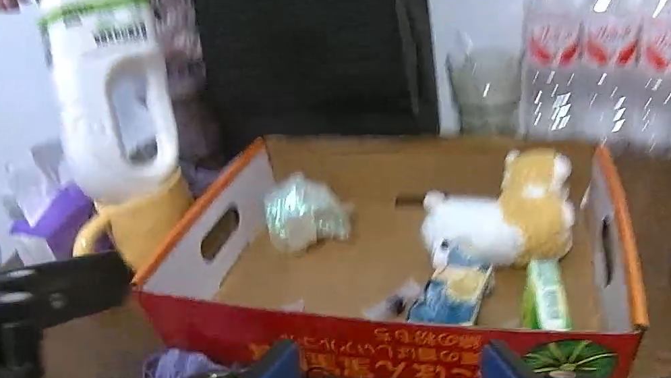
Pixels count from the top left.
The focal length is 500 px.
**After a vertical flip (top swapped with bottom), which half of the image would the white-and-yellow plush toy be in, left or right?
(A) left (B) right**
B

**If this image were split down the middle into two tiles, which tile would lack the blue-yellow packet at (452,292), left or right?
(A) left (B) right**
A

